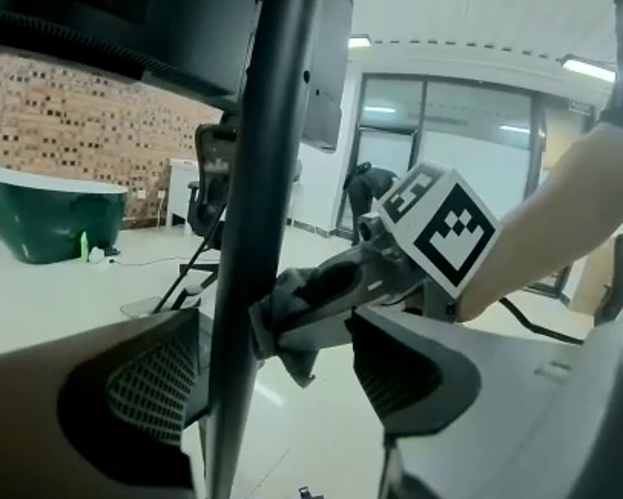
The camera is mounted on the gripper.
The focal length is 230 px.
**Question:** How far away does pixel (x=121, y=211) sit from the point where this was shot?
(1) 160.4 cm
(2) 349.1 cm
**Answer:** (1) 160.4 cm

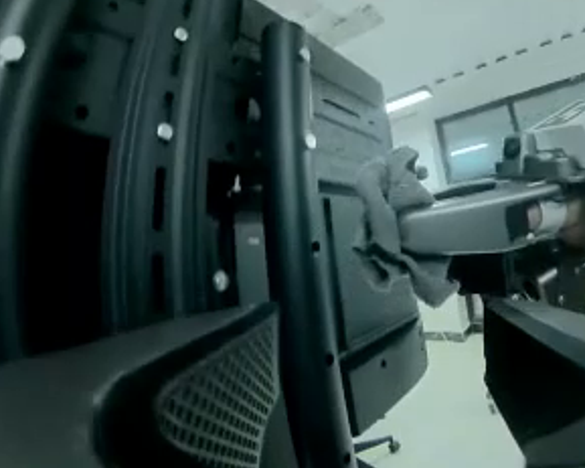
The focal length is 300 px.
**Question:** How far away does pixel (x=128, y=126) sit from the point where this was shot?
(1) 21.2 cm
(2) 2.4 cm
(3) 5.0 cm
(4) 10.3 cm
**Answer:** (1) 21.2 cm

